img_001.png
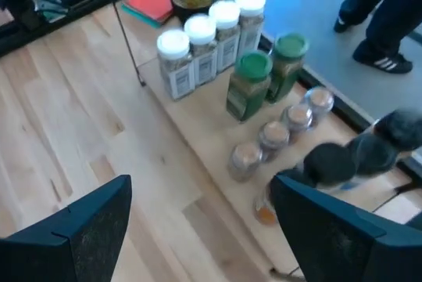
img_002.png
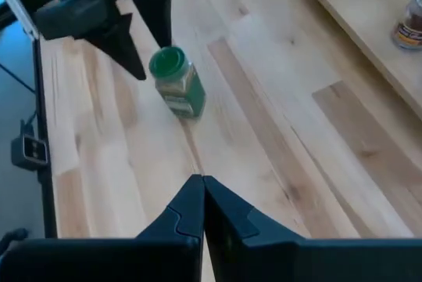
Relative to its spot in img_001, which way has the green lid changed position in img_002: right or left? left
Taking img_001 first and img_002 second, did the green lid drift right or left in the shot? left
